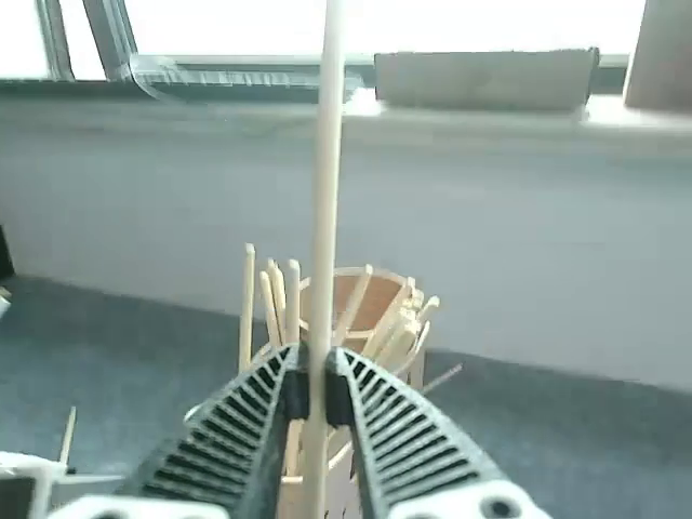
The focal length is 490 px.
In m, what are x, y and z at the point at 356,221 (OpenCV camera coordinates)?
(-0.004, -0.040, 0.504)

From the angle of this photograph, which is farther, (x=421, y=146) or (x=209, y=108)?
(x=209, y=108)

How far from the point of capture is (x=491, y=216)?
18.00 inches

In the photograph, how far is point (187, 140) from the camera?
1.826ft

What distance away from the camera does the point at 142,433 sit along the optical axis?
458mm

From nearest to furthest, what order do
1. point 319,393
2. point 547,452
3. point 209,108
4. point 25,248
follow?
point 319,393
point 547,452
point 209,108
point 25,248

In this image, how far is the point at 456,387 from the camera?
501mm

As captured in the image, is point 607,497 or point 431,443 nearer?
point 431,443

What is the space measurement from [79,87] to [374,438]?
2.185 feet

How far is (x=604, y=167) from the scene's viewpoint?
16.12 inches

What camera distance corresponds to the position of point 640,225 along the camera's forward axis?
0.42 meters

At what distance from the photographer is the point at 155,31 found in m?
0.74

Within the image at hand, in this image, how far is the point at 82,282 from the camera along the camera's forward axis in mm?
717

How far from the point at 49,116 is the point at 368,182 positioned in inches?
17.79

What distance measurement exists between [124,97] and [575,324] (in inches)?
22.17

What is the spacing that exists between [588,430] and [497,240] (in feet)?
0.62

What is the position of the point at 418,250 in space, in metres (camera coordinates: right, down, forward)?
(0.060, -0.010, 0.493)

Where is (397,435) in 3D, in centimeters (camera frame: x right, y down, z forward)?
(0.7, 3.4, 9.5)

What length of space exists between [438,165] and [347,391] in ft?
1.20

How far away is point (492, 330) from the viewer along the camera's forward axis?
0.50 meters

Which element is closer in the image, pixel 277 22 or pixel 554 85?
pixel 554 85

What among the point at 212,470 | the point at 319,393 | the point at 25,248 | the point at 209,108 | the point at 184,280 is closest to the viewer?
the point at 212,470

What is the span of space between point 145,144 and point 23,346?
0.30m
